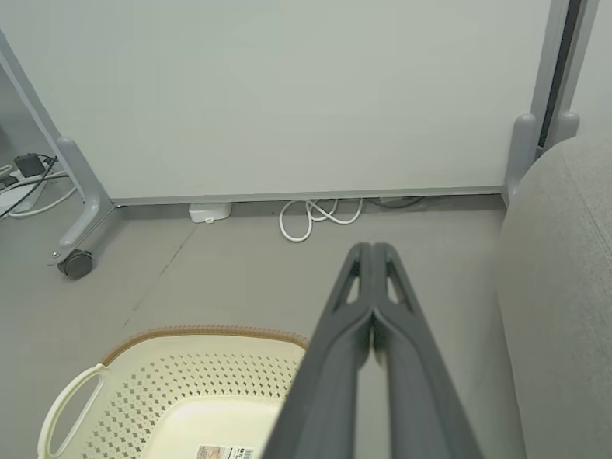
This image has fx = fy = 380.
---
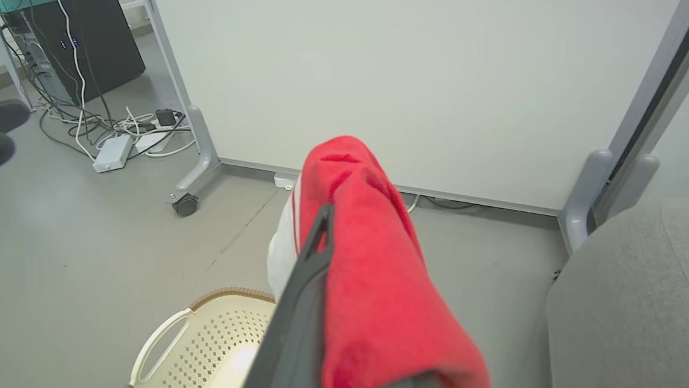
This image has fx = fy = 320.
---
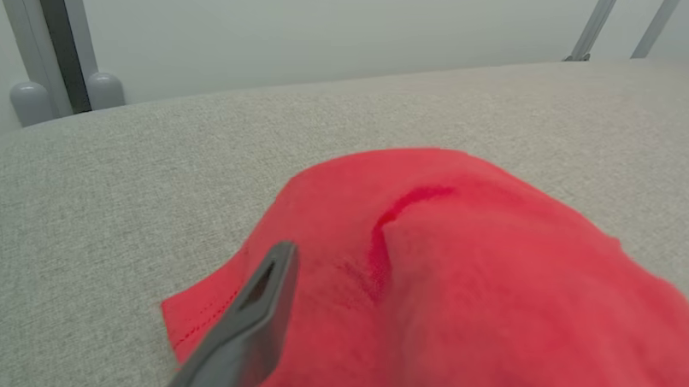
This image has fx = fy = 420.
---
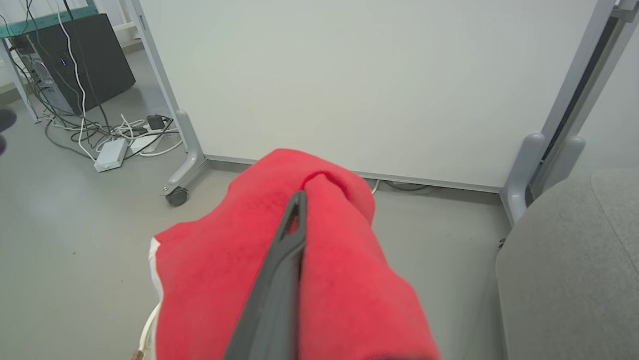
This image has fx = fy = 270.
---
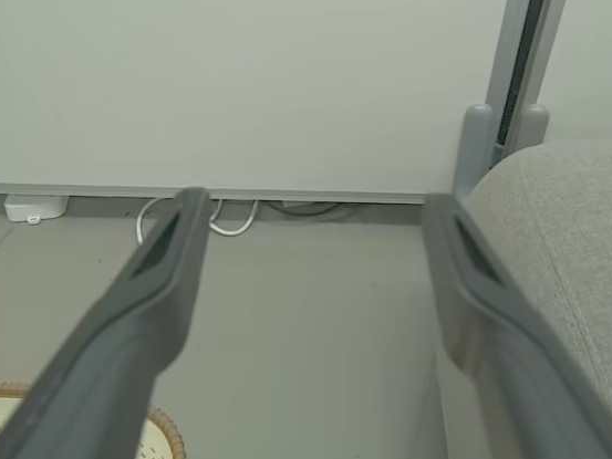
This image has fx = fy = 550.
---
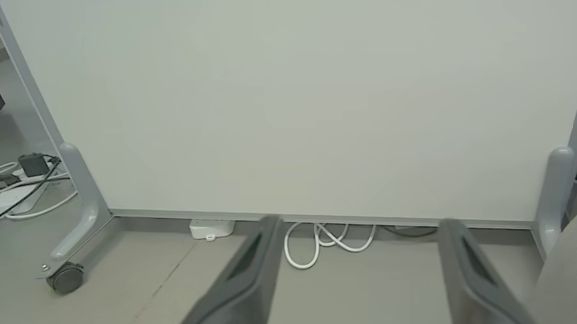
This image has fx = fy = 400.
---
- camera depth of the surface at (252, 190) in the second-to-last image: 871 mm.
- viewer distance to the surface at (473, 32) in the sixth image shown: 565 mm.
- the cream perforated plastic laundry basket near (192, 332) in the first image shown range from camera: 522 mm.
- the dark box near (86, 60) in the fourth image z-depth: 1526 mm.
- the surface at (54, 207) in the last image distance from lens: 1185 mm.
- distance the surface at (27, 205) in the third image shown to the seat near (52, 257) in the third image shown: 47 mm.
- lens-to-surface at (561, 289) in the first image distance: 297 mm.
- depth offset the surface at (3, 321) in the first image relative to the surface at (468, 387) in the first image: 316 mm.
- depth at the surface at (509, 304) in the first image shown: 443 mm.
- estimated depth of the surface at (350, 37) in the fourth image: 590 mm.
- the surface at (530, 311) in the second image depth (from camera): 599 mm.
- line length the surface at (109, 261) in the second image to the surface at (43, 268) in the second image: 174 mm.
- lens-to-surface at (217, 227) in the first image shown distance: 970 mm.
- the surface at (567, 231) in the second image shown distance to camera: 664 mm.
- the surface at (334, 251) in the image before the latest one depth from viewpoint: 880 mm.
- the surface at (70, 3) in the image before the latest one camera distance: 688 mm.
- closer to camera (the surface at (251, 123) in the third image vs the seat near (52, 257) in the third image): The seat near (52, 257) in the third image.
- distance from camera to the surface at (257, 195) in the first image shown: 911 mm.
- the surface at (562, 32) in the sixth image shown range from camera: 525 mm.
